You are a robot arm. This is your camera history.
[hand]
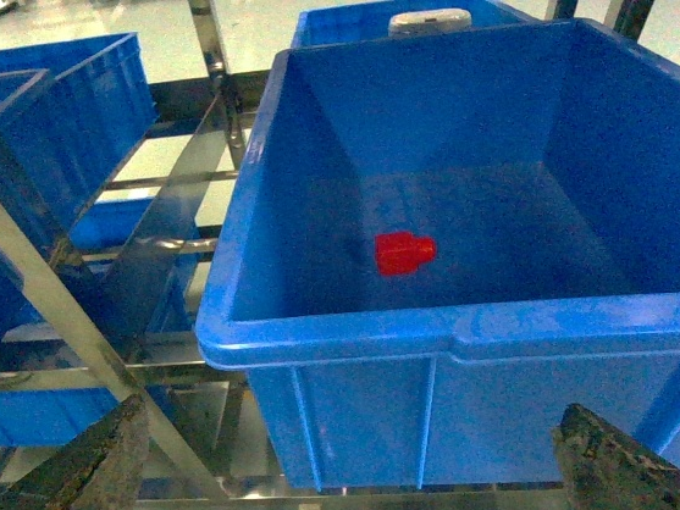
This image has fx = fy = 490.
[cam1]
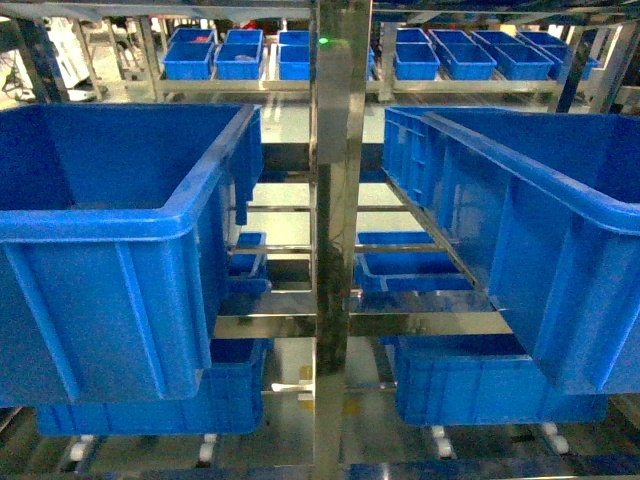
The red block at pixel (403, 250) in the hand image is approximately 4.5 cm in width.
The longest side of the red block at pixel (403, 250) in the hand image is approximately 6.3 cm.
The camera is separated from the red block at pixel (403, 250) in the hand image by 50.3 cm.
